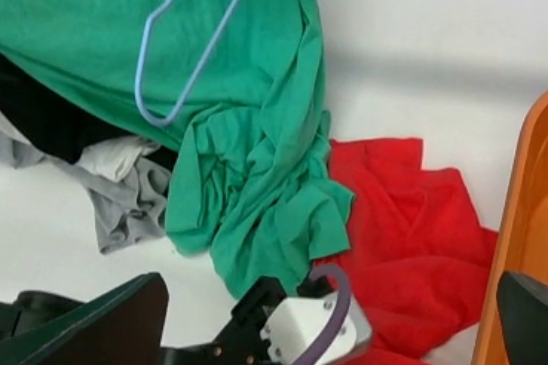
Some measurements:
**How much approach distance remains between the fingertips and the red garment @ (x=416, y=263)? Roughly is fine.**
About 22 cm.

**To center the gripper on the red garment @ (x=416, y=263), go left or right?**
Right.

